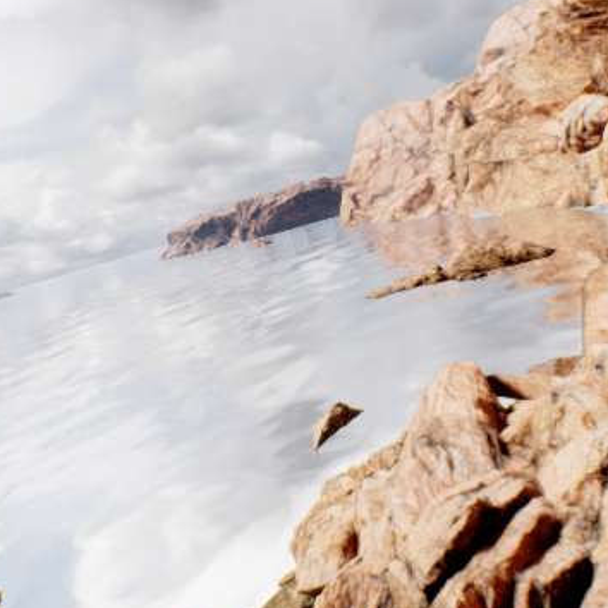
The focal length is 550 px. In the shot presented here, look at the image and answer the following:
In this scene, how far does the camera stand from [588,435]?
11.5 meters

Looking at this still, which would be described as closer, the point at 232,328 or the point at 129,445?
the point at 129,445

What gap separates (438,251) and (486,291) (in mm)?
24611

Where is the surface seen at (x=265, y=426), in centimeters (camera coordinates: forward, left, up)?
(3085, 229, -654)

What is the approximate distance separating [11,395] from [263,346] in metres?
28.0

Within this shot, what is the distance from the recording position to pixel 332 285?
219ft

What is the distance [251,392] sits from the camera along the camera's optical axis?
1450 inches

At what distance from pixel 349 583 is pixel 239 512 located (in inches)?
398

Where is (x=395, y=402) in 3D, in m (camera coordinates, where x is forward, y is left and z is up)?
(29.59, -4.55, -4.90)

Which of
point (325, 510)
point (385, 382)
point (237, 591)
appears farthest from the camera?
point (385, 382)

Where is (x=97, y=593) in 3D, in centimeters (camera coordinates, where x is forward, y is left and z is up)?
(2025, 752, -1023)

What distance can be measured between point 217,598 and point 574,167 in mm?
72253

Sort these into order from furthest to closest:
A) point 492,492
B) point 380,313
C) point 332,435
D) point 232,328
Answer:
point 232,328 → point 380,313 → point 332,435 → point 492,492

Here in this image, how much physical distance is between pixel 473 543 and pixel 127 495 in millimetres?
20503

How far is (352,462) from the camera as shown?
24.7m

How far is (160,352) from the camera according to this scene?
56.0 m

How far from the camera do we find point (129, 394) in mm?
44111

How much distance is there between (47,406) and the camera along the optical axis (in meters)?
47.3

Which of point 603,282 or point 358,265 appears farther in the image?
point 358,265

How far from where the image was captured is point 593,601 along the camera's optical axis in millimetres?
9705

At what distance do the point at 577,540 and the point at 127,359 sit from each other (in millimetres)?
51800

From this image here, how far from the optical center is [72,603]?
19995mm
